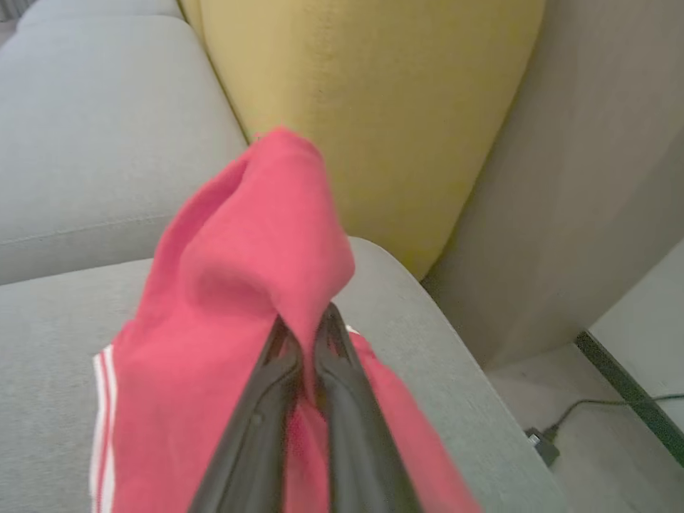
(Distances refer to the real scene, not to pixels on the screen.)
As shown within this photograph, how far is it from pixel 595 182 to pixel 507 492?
0.398 m

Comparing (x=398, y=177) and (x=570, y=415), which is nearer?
(x=398, y=177)

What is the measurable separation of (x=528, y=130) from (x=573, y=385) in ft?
1.782

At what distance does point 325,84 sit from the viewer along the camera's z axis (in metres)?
0.403

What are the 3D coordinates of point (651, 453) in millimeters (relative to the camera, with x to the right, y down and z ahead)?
(576, 366, 659)

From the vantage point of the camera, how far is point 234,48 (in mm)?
722

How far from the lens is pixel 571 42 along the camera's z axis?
0.440 meters

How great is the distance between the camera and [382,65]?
0.394m

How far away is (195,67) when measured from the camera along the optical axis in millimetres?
807

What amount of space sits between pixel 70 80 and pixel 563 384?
1.172m

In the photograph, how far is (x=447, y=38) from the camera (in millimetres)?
396

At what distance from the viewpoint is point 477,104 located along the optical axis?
0.470m

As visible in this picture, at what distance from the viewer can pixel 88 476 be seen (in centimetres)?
18.9

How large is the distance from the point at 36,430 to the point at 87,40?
105.5 centimetres

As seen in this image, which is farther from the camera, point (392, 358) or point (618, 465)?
point (618, 465)

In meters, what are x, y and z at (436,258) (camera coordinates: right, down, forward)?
(0.178, 0.005, 0.697)

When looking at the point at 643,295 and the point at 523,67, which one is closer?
the point at 523,67

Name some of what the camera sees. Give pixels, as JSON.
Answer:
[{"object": "garment", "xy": [231, 285]}]
